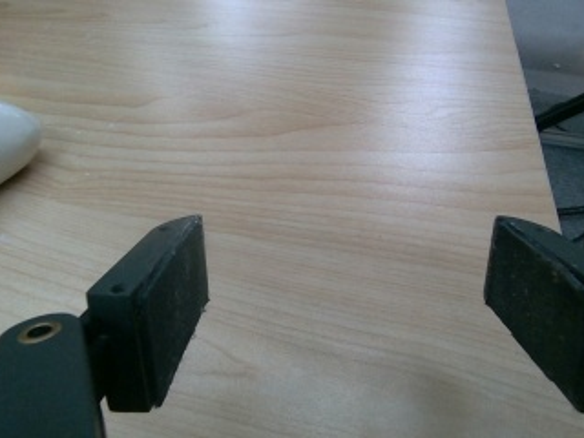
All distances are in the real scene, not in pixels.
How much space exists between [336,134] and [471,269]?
0.092 metres

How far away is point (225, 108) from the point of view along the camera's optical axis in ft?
0.698

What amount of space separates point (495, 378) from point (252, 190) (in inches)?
4.40

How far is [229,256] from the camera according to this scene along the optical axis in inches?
5.77

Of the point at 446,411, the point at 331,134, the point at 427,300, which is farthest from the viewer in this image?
the point at 331,134

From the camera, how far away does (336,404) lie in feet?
0.360

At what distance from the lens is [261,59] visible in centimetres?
24.8

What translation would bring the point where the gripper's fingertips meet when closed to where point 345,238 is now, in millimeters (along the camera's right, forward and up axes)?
(5, 37, -1)

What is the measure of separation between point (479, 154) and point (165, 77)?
179 millimetres

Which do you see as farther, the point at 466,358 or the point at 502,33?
the point at 502,33

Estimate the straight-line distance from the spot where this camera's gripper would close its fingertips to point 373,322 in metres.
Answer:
0.032

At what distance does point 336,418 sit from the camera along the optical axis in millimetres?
107

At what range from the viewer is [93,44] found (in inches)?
10.77

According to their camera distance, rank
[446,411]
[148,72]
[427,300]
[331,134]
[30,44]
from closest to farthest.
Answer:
[446,411] → [427,300] → [331,134] → [148,72] → [30,44]

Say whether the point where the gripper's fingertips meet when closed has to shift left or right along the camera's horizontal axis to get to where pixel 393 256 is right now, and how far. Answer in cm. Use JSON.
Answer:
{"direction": "right", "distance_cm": 2.1}

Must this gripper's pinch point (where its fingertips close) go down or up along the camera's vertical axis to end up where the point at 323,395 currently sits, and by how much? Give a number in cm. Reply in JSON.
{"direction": "down", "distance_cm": 4.3}

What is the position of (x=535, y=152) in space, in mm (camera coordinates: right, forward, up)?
(113, 177, 31)

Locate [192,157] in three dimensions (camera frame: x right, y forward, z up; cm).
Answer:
(-4.5, 18.6, 2.8)

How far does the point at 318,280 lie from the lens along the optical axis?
5.41 inches

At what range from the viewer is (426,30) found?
26.9 centimetres

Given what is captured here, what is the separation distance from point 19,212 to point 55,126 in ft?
0.199

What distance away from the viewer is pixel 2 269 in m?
0.148

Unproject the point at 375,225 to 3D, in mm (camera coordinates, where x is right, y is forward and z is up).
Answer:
(32, 153, -2)

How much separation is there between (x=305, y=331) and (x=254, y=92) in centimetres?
14.7

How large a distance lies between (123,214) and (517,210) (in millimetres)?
158

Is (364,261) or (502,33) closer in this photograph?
(364,261)

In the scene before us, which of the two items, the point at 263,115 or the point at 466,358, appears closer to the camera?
the point at 466,358
